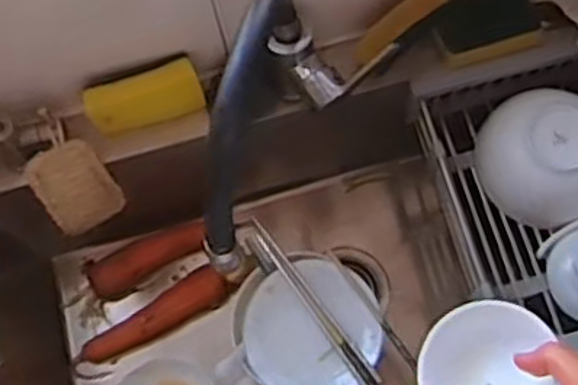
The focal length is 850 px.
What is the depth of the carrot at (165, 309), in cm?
100.8
